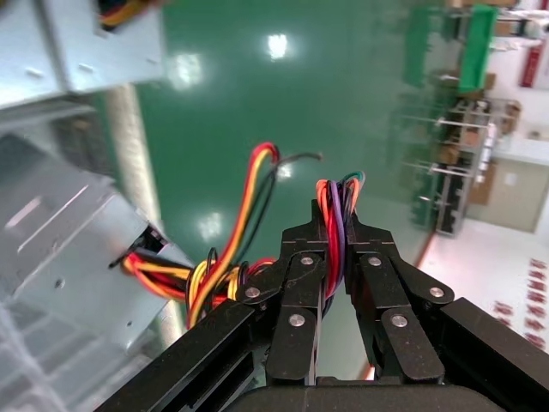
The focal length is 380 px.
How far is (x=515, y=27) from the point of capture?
156.45 inches

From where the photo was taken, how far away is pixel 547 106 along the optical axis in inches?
190.61

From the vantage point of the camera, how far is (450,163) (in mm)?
4904

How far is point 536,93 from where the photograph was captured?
482.9 centimetres

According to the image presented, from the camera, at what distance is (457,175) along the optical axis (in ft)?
15.968

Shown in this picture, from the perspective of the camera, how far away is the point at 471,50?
388.8 cm

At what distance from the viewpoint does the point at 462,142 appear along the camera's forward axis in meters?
4.695

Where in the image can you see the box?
[35, 231]
